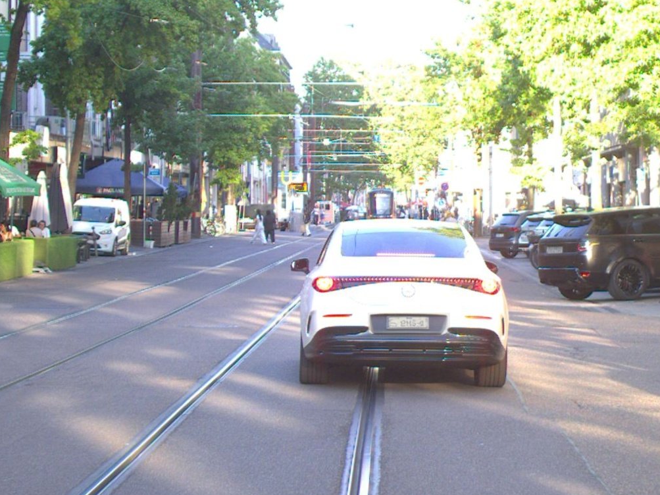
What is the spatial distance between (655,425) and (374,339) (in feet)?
9.48

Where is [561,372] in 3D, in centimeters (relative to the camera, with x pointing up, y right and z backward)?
(-121, 226, -2193)

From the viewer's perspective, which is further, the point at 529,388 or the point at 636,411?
the point at 529,388

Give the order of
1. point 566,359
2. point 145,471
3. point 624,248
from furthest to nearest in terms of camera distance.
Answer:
point 624,248, point 566,359, point 145,471

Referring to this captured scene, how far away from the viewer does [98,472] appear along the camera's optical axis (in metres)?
13.2

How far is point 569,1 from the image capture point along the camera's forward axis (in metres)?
40.8

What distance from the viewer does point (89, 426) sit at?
15.8m

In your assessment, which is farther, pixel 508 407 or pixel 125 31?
pixel 125 31

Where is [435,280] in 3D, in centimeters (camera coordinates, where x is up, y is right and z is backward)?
(-28, 89, -1890)

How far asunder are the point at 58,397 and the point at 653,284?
2471 cm

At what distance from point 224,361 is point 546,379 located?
141 inches

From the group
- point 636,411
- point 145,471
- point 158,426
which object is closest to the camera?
point 145,471

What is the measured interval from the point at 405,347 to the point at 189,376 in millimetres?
3017

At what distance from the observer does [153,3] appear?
6618 centimetres

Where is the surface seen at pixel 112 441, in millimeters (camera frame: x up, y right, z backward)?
(-1272, -1434, -14937)

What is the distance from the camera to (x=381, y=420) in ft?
55.2

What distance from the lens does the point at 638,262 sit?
136 feet

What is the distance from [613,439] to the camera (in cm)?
1546

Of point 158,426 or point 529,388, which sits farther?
point 529,388

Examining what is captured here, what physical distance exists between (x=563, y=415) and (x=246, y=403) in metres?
2.52

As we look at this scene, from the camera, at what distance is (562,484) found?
42.1 ft

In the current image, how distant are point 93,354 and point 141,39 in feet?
148

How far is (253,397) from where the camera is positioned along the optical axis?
18.4 metres
